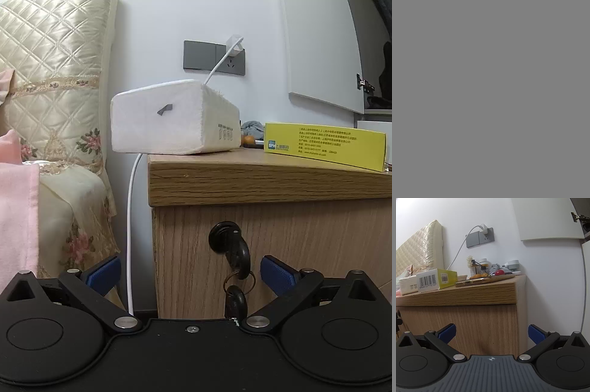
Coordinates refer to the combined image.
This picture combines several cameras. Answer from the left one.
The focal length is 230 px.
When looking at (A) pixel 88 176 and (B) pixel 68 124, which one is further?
(B) pixel 68 124

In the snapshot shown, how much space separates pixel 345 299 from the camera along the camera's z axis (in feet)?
0.202

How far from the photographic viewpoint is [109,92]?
1.581 feet

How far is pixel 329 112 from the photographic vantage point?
2.025 feet

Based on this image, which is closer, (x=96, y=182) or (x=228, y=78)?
(x=96, y=182)

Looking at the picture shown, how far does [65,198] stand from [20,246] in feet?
0.380

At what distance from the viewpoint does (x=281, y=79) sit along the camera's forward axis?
0.561 meters

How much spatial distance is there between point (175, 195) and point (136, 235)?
18.95 inches

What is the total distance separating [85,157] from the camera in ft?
1.294

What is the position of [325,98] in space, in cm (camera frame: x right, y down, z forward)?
(41.2, -31.3, 58.0)

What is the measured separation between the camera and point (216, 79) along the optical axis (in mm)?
529

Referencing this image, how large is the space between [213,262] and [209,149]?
8.5cm

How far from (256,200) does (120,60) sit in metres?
0.528

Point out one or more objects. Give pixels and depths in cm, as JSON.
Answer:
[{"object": "black key", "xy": [234, 252], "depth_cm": 11.8}, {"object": "spare key", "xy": [235, 298], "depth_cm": 11.8}]

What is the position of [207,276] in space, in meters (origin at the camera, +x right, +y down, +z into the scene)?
(0.008, 0.056, 0.149)

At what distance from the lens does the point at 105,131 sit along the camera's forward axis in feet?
1.436

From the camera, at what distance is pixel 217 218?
0.139m
